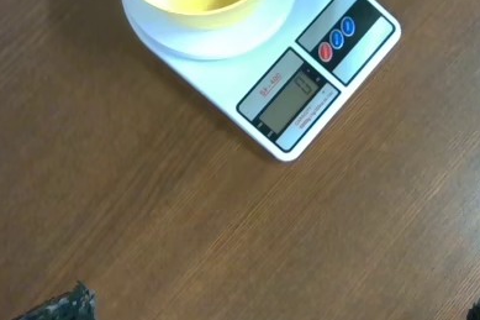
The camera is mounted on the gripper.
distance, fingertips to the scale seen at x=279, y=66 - 0.255 metres
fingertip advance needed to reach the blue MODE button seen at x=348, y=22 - 0.278 metres
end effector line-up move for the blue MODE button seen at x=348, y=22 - 0.051 metres right and 0.041 metres up
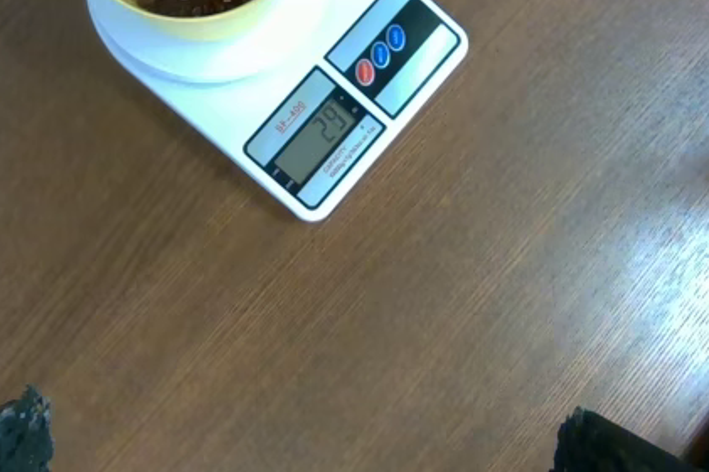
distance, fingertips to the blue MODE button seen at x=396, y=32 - 0.286 metres
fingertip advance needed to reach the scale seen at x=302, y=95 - 0.253 metres
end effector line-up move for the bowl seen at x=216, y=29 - 0.048 metres left and 0.047 metres up
